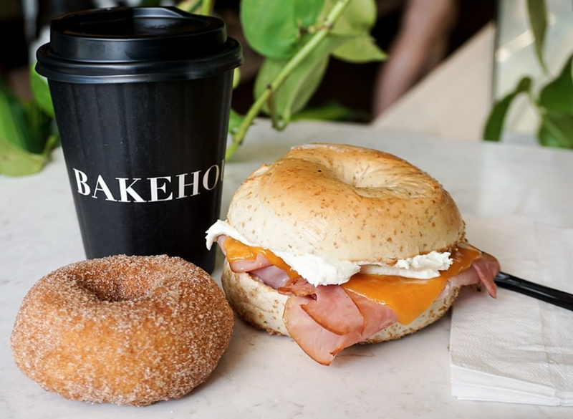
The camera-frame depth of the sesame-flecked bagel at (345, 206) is 42.0 cm.
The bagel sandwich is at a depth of 41.5 cm.
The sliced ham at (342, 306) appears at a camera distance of 41.6 cm.
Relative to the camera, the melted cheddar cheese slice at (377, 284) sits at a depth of 42.1 cm.
